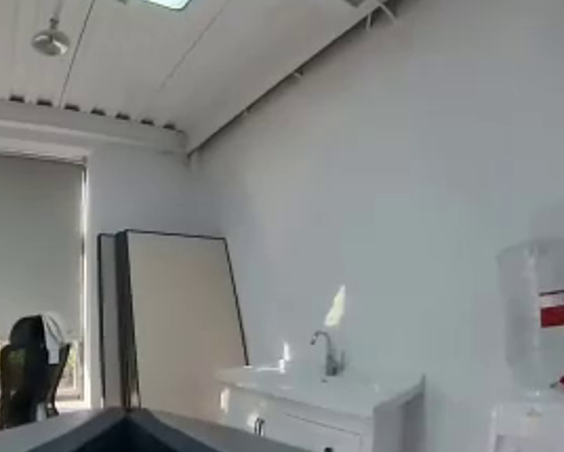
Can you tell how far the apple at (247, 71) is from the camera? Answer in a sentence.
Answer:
No apple in view, so I can't say.
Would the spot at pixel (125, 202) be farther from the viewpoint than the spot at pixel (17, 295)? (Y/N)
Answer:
Y
